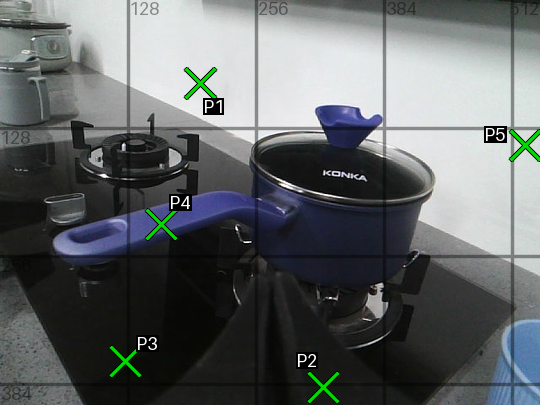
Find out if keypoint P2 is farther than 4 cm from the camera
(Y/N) Y
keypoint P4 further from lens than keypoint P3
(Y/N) N
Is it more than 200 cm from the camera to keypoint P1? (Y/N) N
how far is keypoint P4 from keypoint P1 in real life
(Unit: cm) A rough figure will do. 81
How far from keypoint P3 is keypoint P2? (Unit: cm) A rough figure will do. 32
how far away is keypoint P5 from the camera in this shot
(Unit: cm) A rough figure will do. 52
